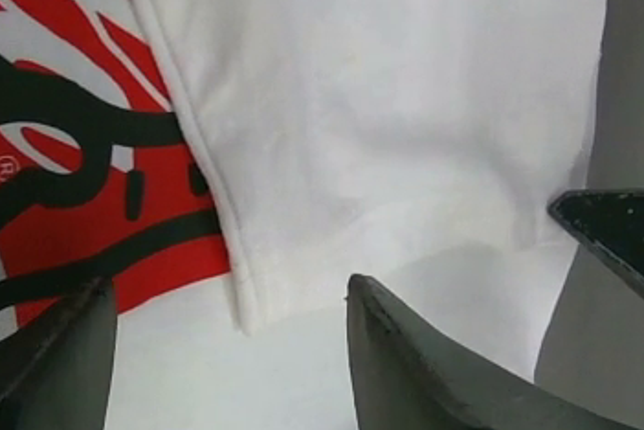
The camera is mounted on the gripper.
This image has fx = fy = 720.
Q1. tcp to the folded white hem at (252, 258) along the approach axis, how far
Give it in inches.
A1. 1.2

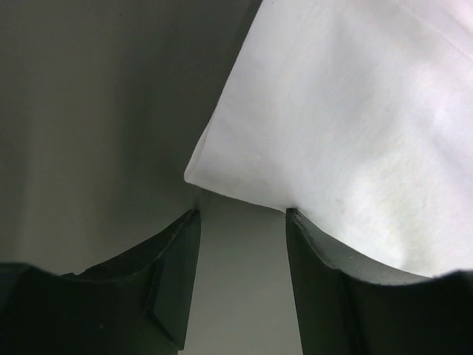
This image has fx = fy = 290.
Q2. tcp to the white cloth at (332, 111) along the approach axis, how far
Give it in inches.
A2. 1.1

